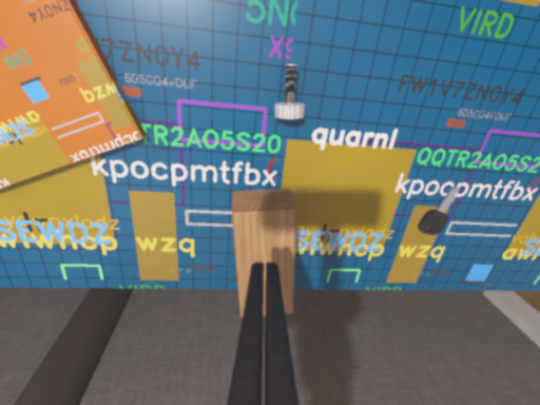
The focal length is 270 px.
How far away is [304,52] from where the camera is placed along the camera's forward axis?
0.174 meters

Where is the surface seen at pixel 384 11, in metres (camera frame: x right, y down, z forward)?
(0.070, -0.117, 0.168)

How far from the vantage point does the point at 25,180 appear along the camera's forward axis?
0.192 metres

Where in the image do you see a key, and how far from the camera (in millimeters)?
(438, 215), 238 millimeters

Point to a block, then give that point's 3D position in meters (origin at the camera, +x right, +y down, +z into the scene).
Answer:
(265, 238), at (-0.003, 0.025, 0.190)

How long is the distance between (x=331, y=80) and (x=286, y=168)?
6.7 cm

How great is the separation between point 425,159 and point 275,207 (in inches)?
5.01

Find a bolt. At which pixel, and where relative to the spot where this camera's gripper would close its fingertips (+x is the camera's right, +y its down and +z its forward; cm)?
(289, 104), offset (1.5, -9.2, 3.9)

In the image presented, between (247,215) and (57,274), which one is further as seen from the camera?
(57,274)

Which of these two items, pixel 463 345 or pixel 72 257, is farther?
pixel 463 345

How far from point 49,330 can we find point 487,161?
2.512ft

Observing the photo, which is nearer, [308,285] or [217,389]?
[308,285]

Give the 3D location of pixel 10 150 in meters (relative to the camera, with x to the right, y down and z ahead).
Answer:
(-0.164, -0.033, 0.173)

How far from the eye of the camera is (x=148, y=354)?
53.3cm

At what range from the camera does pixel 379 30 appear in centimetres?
17.2

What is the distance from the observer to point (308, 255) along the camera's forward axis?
0.810 ft

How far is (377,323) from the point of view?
2.170 feet

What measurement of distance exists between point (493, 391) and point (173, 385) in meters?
0.613

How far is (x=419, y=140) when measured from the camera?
0.682ft

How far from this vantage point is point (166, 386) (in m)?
0.486
